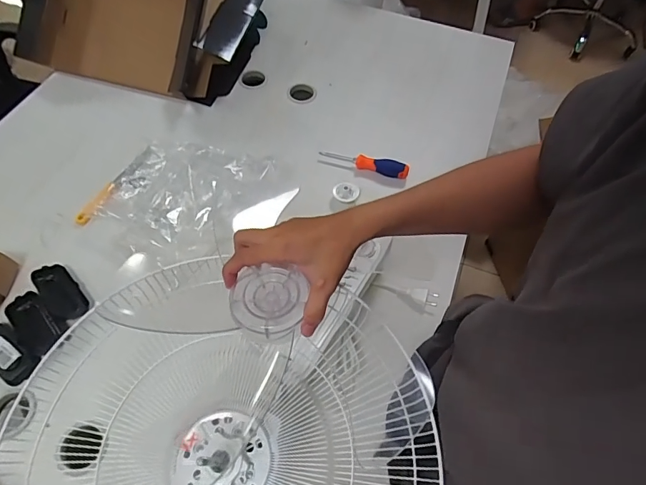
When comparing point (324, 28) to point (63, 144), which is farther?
point (324, 28)

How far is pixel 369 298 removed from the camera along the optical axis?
2.387 feet

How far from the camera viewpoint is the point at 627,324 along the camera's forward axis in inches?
9.35

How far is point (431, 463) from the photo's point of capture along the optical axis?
0.43 m

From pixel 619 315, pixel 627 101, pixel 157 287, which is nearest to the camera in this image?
pixel 619 315

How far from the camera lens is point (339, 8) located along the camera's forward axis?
3.461ft

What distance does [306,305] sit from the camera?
445mm

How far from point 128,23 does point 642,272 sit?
1085mm

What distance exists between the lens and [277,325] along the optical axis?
44.7 cm

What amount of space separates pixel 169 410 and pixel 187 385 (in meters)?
0.03

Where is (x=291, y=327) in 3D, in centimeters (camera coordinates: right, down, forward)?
(-3.2, 8.8, 44.7)

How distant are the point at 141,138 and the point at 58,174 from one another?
186mm

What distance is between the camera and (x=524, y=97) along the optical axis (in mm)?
1488

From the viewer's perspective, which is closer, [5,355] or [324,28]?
[5,355]

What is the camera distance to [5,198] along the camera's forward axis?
2.857 ft

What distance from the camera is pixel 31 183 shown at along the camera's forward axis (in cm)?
88.6

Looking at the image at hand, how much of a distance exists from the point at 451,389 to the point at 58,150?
2.898ft

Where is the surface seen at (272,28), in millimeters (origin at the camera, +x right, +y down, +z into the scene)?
(-120, -507, 1028)

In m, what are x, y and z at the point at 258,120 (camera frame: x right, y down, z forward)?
(-0.147, -0.275, 0.979)

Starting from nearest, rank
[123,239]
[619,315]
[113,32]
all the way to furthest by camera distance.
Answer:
[619,315], [123,239], [113,32]

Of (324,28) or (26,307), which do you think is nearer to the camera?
(26,307)

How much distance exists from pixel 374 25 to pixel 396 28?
0.06m

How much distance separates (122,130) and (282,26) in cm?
45.1
